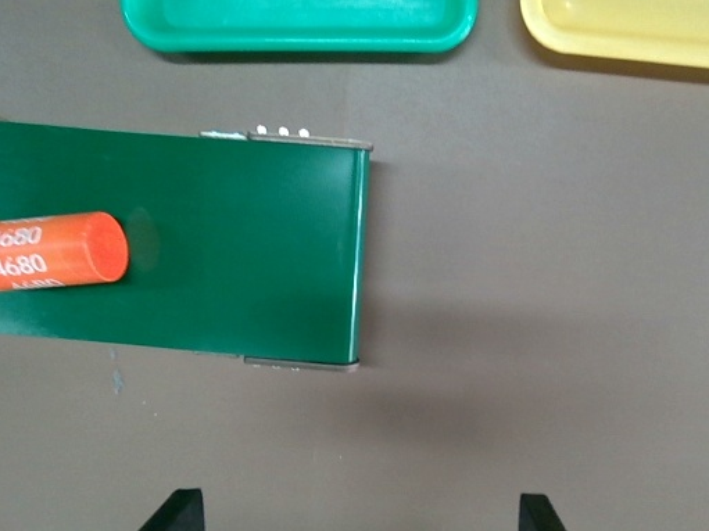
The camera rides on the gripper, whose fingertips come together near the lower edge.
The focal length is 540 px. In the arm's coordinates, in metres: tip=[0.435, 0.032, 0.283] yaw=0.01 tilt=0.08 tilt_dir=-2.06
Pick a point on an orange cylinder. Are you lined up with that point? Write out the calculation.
Orange cylinder: pixel (70, 250)
Spot straight below the gripper: (399, 318)
Offset right in the image ≈ -0.199 m
Offset up in the image ≈ 0.067 m
Image right, in the arm's axes = (cos(yaw), sin(yaw)) = (cos(0.01), sin(0.01)) = (1.000, 0.010)
Image up, in the arm's axes = (-sin(yaw), cos(yaw)) = (-0.010, 1.000)
Move = offset right * image right + offset up * image up = -0.199 * (1.000, 0.010) + 0.067 * (-0.010, 1.000) = (-0.200, 0.065) m
Target = tip + move = (0.435, 0.032) + (-0.200, 0.065) = (0.235, 0.097) m
Distance to move = sqrt((-0.200)^2 + 0.065^2) = 0.210 m
Lined up (within 0.02 m)? 0.210 >= 0.02, so no
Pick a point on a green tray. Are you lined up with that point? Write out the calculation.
Green tray: pixel (246, 229)
Spot straight below the gripper: (399, 318)
Offset right in the image ≈ -0.100 m
Offset up in the image ≈ 0.077 m
Image right, in the arm's axes = (cos(yaw), sin(yaw)) = (cos(0.01), sin(0.01)) = (1.000, 0.010)
Image up, in the arm's axes = (-sin(yaw), cos(yaw)) = (-0.010, 1.000)
Move = offset right * image right + offset up * image up = -0.100 * (1.000, 0.010) + 0.077 * (-0.010, 1.000) = (-0.101, 0.076) m
Target = tip + move = (0.435, 0.032) + (-0.101, 0.076) = (0.334, 0.108) m
Distance to move = sqrt((-0.101)^2 + 0.076^2) = 0.126 m
Lined up (within 0.02 m)? 0.126 >= 0.02, so no
